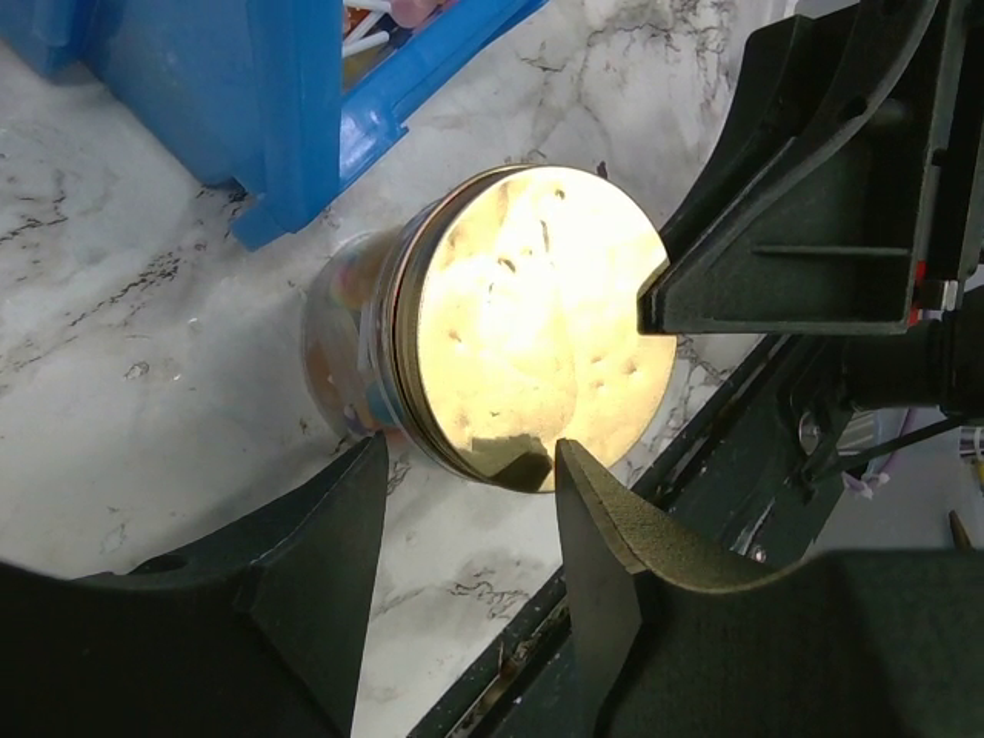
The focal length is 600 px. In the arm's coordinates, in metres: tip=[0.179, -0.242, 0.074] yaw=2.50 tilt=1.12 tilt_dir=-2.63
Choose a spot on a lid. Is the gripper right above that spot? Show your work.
Lid: pixel (531, 315)
Where the gripper would land: (469, 453)
Error right in the picture ≈ 0.006 m
Error up in the picture ≈ 0.033 m
Picture right, in the arm's axes = (cos(yaw), sin(yaw)) = (cos(2.50), sin(2.50)) = (-0.801, 0.598)
Picture up, in the arm's axes = (-sin(yaw), cos(yaw)) = (-0.598, -0.801)
Move = error right * picture right + error up * picture up = 0.006 * (-0.801, 0.598) + 0.033 * (-0.598, -0.801) = (-0.025, -0.023) m
New position = tip + move = (0.179, -0.242) + (-0.025, -0.023) = (0.154, -0.265) m
Length of the move = sqrt((-0.025)^2 + (-0.023)^2) = 0.034 m
Lined up (within 0.02 m)? 0.034 >= 0.02, so no
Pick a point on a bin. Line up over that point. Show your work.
Bin: pixel (292, 108)
Where the gripper would land: (469, 453)
Error right in the picture ≈ -0.056 m
Error up in the picture ≈ 0.059 m
Picture right, in the arm's axes = (cos(yaw), sin(yaw)) = (cos(2.50), sin(2.50)) = (-0.801, 0.598)
Picture up, in the arm's axes = (-sin(yaw), cos(yaw)) = (-0.598, -0.801)
Move = error right * picture right + error up * picture up = -0.056 * (-0.801, 0.598) + 0.059 * (-0.598, -0.801) = (0.010, -0.081) m
New position = tip + move = (0.179, -0.242) + (0.010, -0.081) = (0.189, -0.323) m
Length of the move = sqrt(0.010^2 + (-0.081)^2) = 0.082 m
Lined up already (within 0.02 m)? 0.082 >= 0.02, so no
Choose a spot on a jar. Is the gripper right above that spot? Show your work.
Jar: pixel (346, 354)
Where the gripper would land: (469, 453)
Error right in the picture ≈ -0.020 m
Error up in the picture ≈ 0.026 m
Picture right, in the arm's axes = (cos(yaw), sin(yaw)) = (cos(2.50), sin(2.50)) = (-0.801, 0.598)
Picture up, in the arm's axes = (-sin(yaw), cos(yaw)) = (-0.598, -0.801)
Move = error right * picture right + error up * picture up = -0.020 * (-0.801, 0.598) + 0.026 * (-0.598, -0.801) = (0.000, -0.033) m
New position = tip + move = (0.179, -0.242) + (0.000, -0.033) = (0.179, -0.275) m
Length of the move = sqrt(0.000^2 + (-0.033)^2) = 0.033 m
Lined up (within 0.02 m)? 0.033 >= 0.02, so no
